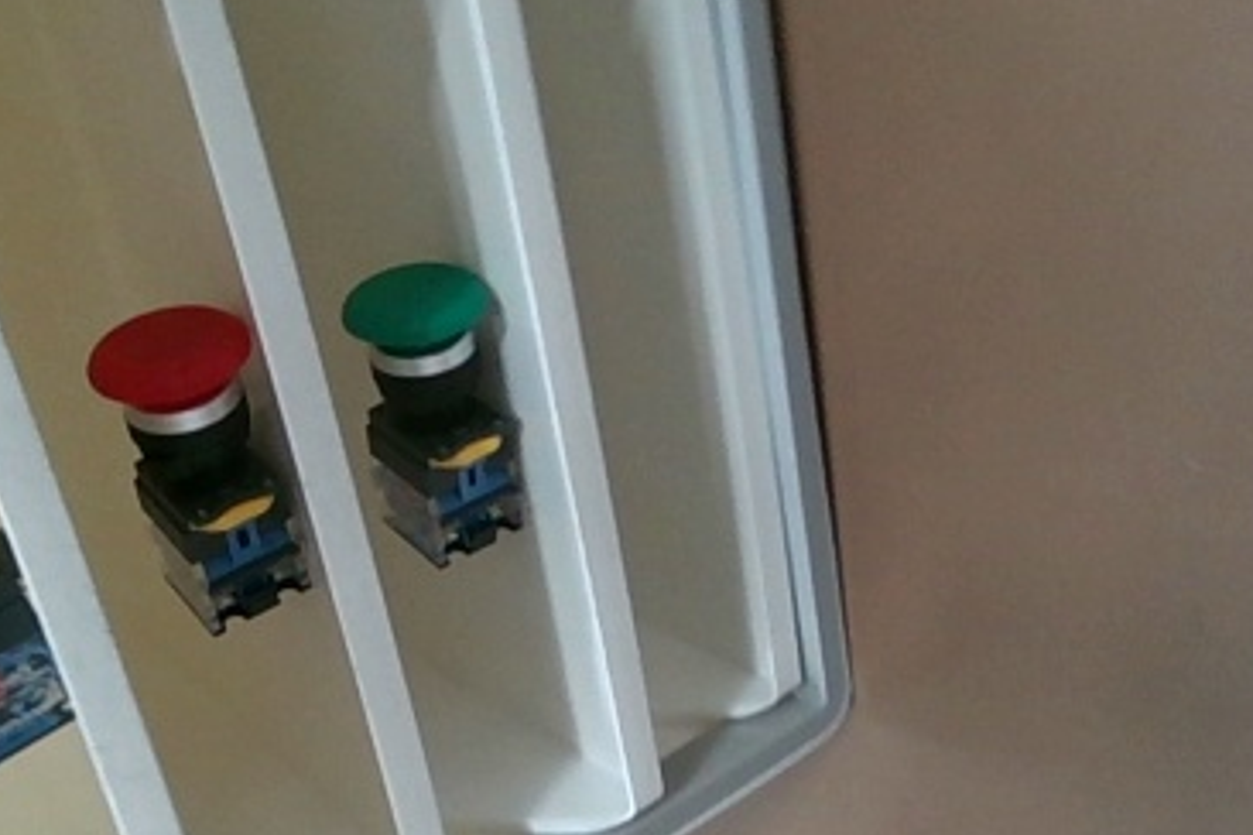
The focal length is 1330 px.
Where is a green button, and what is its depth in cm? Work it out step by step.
Pixel: (405, 309)
Edge pixels: (344, 309), (487, 309)
Span in the image = 487 - 344 = 143 px
Real span: about 3.8 cm
Depth = focal length * real span / span in the image = 1330 * 3.8 / 143 = 35.3 cm
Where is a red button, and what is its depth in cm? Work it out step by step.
Pixel: (162, 361)
Edge pixels: (90, 359), (248, 359)
Span in the image = 248 - 90 = 158 px
Real span: about 3.8 cm
Depth = focal length * real span / span in the image = 1330 * 3.8 / 158 = 32.0 cm
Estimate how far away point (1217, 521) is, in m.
0.296
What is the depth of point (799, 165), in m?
0.365
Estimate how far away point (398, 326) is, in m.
0.341
